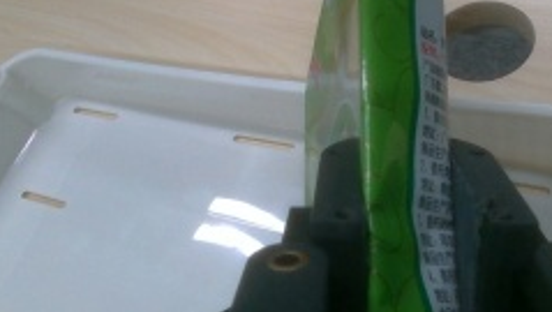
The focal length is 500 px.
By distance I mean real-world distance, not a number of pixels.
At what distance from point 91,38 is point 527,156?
28.9cm

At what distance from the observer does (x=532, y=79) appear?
0.216 m

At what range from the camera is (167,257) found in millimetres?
245

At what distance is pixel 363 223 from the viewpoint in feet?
0.248

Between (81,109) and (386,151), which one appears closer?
(386,151)

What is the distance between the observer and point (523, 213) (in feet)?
0.236

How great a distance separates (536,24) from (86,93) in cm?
25.0

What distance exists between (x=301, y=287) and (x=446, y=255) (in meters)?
0.029

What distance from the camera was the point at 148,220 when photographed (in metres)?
0.260

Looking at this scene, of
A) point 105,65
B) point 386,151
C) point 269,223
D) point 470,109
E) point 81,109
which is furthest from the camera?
point 81,109

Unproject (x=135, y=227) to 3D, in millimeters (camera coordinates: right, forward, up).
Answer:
(-68, 262, -35)

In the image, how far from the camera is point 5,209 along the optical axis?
0.990 ft

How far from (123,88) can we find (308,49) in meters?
0.101

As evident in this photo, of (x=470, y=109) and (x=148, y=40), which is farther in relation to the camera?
(x=148, y=40)

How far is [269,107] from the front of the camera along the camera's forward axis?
0.776 ft

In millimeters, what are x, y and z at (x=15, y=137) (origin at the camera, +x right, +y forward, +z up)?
(-147, 313, 11)

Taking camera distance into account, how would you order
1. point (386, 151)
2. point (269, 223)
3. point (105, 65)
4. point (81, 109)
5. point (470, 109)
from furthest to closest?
point (81, 109) > point (105, 65) > point (269, 223) > point (470, 109) > point (386, 151)

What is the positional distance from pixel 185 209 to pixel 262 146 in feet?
0.156

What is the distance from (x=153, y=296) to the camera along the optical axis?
0.239m

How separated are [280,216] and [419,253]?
15.5 cm

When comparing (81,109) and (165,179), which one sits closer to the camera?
(165,179)

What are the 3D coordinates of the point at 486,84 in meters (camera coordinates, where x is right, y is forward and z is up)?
(0.099, 0.225, 0.034)

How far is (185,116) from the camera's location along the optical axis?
0.914 feet
